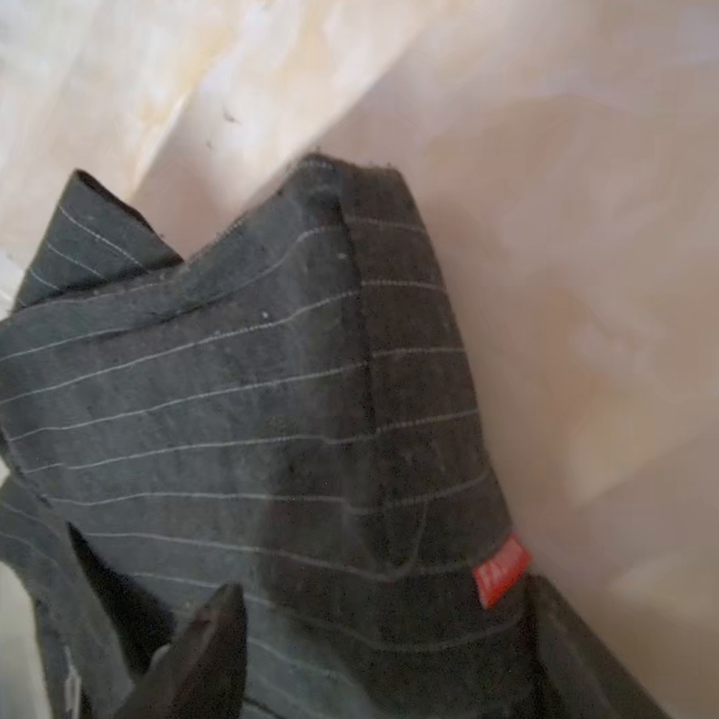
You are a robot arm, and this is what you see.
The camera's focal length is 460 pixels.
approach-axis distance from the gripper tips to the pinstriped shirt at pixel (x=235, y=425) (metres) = 0.030
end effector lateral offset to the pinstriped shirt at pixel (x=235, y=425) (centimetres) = left 3.5
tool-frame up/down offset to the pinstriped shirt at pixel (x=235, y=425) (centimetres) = up 2.5
